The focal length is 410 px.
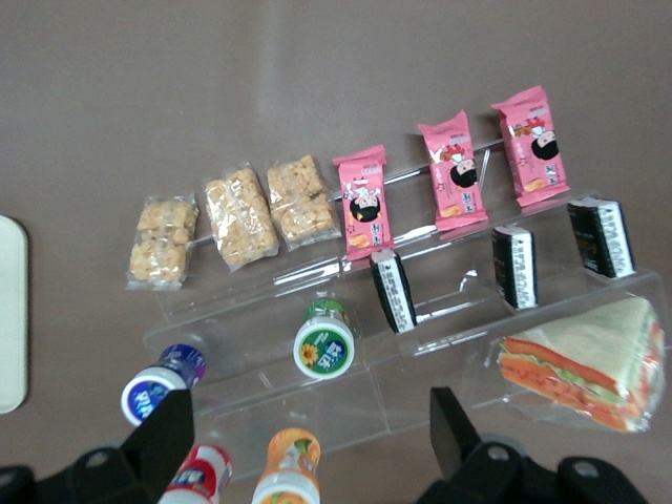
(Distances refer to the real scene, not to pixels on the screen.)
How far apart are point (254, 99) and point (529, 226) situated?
0.374 m

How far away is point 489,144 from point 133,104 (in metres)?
0.439

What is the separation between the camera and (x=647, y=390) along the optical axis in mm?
303

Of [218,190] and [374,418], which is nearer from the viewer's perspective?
[218,190]

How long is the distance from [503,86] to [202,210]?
0.402m

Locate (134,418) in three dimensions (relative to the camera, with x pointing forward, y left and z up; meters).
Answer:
(0.366, 0.188, -0.151)

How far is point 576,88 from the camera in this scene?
0.491m

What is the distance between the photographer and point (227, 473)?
1.250ft

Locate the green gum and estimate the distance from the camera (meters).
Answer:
(324,340), 0.364 meters

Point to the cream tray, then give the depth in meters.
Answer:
(7, 316), 0.527 meters

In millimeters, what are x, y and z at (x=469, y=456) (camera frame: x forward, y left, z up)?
(96, -31, -49)

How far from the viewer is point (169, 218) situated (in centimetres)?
48.0

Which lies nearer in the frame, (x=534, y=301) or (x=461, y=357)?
(x=534, y=301)

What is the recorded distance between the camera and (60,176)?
0.504 m

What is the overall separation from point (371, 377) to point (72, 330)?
0.401 metres

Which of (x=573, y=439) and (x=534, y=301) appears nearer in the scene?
(x=534, y=301)

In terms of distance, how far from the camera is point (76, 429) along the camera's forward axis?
1.813ft

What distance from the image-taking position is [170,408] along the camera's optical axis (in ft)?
0.403

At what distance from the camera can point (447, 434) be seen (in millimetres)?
114
